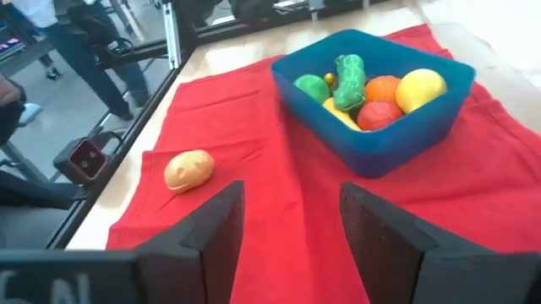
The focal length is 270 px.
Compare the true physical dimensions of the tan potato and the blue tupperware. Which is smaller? the tan potato
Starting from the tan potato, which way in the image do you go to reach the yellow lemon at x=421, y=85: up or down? up
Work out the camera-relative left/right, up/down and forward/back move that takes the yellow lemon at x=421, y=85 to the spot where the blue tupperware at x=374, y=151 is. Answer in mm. 52 mm to the left, then 61 mm down, then 22 mm back
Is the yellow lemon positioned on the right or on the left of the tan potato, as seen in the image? right
